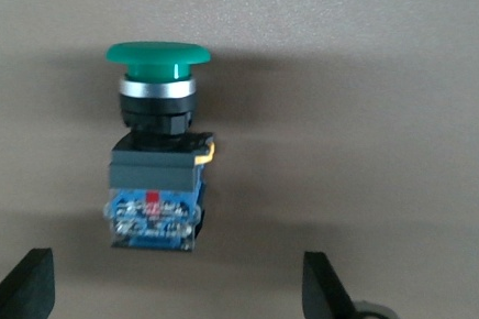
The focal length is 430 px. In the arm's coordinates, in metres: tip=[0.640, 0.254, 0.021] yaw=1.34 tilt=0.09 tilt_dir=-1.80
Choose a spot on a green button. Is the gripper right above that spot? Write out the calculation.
Green button: at (155, 62)
Where the gripper would land: (184, 255)
Error right in the picture ≈ -0.009 m
Error up in the picture ≈ 0.077 m
Picture right, in the arm's axes = (cos(yaw), sin(yaw)) = (cos(1.34), sin(1.34)) = (0.229, 0.973)
Picture up, in the arm's axes = (-sin(yaw), cos(yaw)) = (-0.973, 0.229)
Move = error right * picture right + error up * picture up = -0.009 * (0.229, 0.973) + 0.077 * (-0.973, 0.229) = (-0.077, 0.009) m
Target = tip + move = (0.640, 0.254) + (-0.077, 0.009) = (0.563, 0.263) m
Distance to move = sqrt((-0.077)^2 + 0.009^2) = 0.078 m
Lined up (within 0.02 m)? 0.078 >= 0.02, so no
